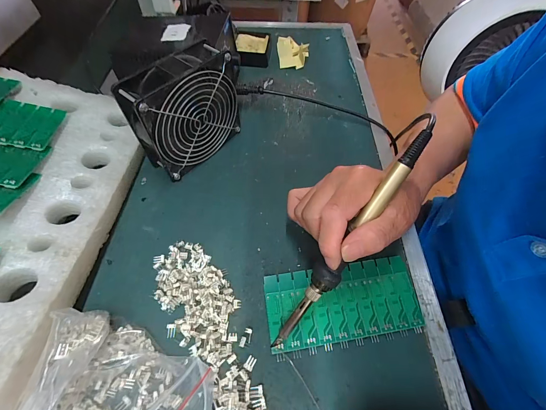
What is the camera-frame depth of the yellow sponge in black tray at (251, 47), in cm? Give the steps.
Opposite edges: (253, 32), (253, 67)
Physical size across the view ≈ 6.2 cm
Size in pixels = 67 - 32 = 35 px
Focal length ≈ 280 px
Depth = focal length * physical size / size in pixels = 280 * 6.2 / 35 = 49.6 cm
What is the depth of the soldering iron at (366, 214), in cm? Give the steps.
Opposite edges: (427, 114), (282, 343)
Physical size across the view ≈ 21.3 cm
Size in pixels = sqrt((427 - 282)^2 + (343 - 114)^2) = 271 px
Depth = focal length * physical size / size in pixels = 280 * 21.3 / 271 = 22.0 cm
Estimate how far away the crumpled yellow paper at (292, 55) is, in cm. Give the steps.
Opposite edges: (289, 36), (289, 68)
Physical size across the view ≈ 5.7 cm
Size in pixels = 68 - 36 = 32 px
Depth = focal length * physical size / size in pixels = 280 * 5.7 / 32 = 49.9 cm
